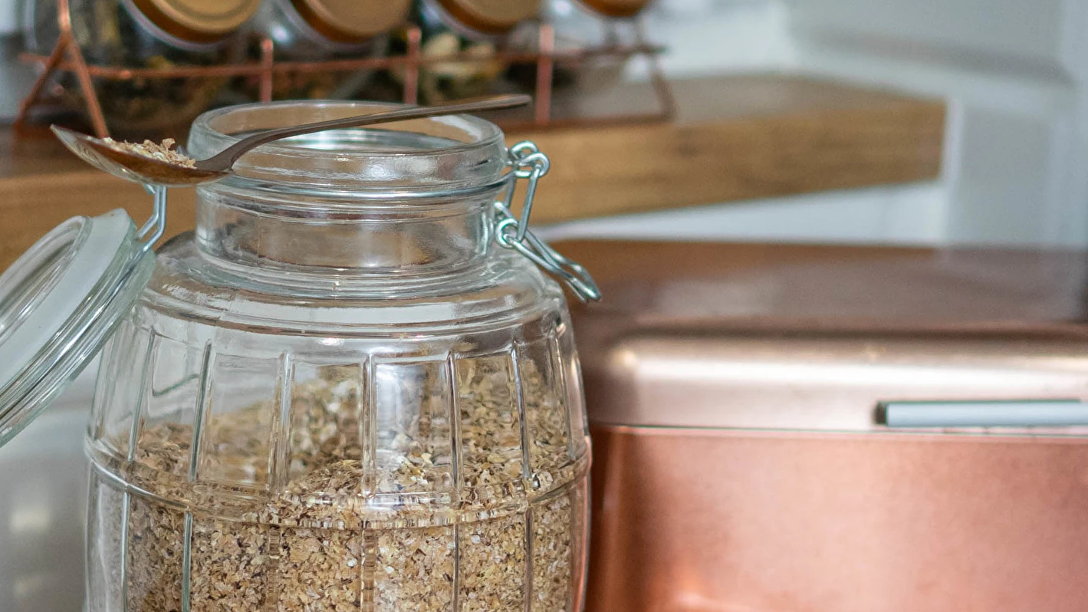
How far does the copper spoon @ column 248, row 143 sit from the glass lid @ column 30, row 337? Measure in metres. 0.087 m.
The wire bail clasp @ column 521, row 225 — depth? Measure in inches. 30.0 in.
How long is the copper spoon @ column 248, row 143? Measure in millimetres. 131 mm.
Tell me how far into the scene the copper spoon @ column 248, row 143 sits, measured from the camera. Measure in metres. 0.710 m.
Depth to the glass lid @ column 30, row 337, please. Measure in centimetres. 71.9 cm.
